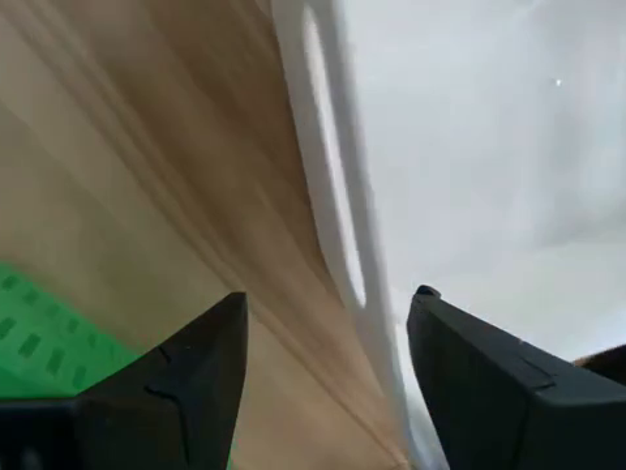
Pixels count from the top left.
**Question:** What's the camera depth reading for the point at 295,304, in m? Answer in JSON.
**Answer:** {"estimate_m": 0.156}

**Question:** Guess how far the point at 363,103 is from the lens. (Unit: m) Answer in JSON.
**Answer:** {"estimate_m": 0.144}

**Question:** distance from camera to the point at 274,432, in m? Answer in JSON.
**Answer:** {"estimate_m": 0.170}

**Question:** what is distance of the point at 94,73 to the camera
(Unit: m) Answer in JSON.
**Answer:** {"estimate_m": 0.120}

**Question:** Is the point at 128,65 nearer to the camera than the point at 562,397, or the other way round? Answer in JSON.
**Answer:** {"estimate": "point at 562,397"}

